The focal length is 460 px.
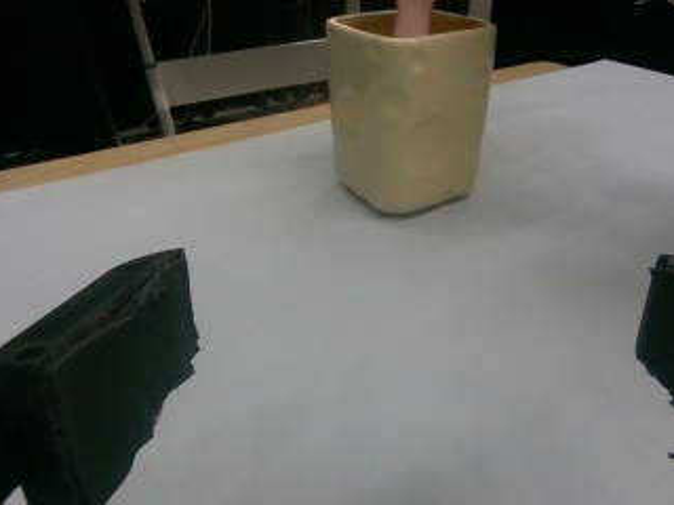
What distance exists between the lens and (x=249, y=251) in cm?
28.1

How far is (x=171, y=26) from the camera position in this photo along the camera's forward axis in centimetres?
167.2

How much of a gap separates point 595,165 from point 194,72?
151.2 centimetres

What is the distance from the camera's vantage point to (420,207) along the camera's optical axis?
0.297m

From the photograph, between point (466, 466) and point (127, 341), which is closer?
point (127, 341)

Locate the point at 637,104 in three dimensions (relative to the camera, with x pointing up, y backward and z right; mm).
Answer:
(157, -455, 316)

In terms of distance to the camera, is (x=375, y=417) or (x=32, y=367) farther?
(x=375, y=417)

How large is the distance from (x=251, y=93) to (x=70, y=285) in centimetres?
160.5

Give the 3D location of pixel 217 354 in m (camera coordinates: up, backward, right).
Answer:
(-0.047, -0.217, -0.055)

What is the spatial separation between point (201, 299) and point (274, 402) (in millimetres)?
80

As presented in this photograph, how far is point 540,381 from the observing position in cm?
19.2

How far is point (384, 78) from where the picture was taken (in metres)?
0.246

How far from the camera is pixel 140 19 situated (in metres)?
1.407

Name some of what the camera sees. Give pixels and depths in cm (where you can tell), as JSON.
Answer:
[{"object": "cup", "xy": [411, 116], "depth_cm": 25.5}, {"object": "brush handle", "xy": [411, 17]}]

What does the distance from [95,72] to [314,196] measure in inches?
55.58

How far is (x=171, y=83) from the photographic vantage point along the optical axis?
1.580 metres

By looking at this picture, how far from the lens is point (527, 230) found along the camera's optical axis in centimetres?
28.4

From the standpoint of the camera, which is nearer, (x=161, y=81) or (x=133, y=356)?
(x=133, y=356)
